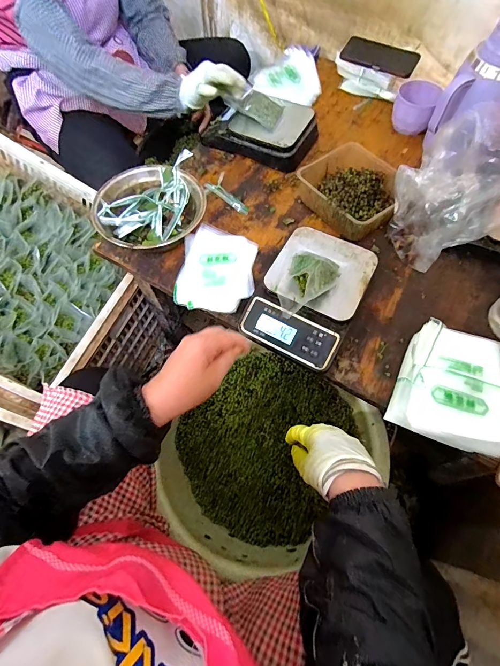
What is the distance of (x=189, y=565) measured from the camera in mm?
394

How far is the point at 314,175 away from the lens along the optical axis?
0.64 m

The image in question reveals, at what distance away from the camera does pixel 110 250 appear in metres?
0.60

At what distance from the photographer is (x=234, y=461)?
600 mm

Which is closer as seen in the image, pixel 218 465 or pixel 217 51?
pixel 218 465

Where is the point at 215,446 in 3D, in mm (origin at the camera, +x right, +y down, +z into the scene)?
(-63, 205, 612)

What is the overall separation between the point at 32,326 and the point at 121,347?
18.6 cm

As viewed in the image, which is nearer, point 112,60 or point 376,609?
point 376,609

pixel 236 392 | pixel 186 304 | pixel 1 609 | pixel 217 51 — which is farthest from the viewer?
pixel 217 51

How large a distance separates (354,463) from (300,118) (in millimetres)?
661

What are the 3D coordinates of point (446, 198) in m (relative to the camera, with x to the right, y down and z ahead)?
(0.293, -0.202, 0.504)

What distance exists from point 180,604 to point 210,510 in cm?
39.2

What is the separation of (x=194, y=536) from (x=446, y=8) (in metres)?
1.11

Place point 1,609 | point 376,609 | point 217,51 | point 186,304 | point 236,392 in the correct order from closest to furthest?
point 1,609, point 376,609, point 186,304, point 236,392, point 217,51

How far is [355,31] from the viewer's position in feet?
2.64

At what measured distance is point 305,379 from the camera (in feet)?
2.04

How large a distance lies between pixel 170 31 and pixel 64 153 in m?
0.41

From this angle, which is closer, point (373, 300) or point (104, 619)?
point (104, 619)

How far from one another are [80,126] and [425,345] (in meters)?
0.94

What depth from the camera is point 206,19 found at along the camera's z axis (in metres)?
0.95

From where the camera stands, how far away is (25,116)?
33.19 inches

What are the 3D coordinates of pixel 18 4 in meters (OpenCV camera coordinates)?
(-0.418, -0.594, 0.610)

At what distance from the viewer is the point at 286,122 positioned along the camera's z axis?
679 mm
